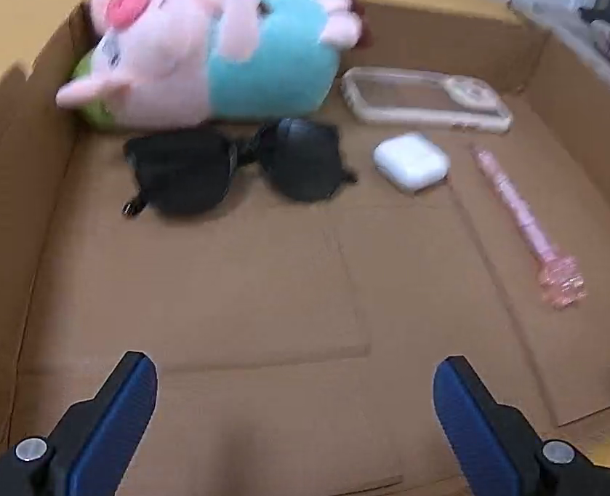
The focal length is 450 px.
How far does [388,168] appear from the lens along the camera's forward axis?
28.2 cm

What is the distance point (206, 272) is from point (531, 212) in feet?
0.731

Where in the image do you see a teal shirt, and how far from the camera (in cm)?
[217,65], 24.5 cm

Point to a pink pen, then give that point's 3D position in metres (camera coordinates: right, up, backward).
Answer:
(527, 228), at (0.149, 0.012, -0.273)

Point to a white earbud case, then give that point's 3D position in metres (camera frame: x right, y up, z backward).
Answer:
(410,161), at (0.068, 0.055, -0.278)

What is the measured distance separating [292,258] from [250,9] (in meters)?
0.150

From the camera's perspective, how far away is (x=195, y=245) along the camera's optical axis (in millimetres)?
232

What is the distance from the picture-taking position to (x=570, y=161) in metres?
0.344

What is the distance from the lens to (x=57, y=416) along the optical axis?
16.1 centimetres

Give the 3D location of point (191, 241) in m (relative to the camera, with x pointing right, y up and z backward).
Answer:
(-0.061, 0.003, -0.233)

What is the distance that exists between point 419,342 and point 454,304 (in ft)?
0.110

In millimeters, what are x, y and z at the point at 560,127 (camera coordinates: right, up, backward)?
(248, 114, -369)

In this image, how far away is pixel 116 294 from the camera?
0.206 m

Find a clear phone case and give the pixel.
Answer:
(426, 102)

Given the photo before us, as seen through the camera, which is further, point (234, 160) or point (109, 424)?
point (234, 160)

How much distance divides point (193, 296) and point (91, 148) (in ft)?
0.457

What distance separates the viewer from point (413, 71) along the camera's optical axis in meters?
0.376

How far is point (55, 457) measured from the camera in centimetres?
6.7

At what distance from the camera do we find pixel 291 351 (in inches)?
7.92

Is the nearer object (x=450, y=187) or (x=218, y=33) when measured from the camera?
(x=218, y=33)

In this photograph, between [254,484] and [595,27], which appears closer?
[254,484]
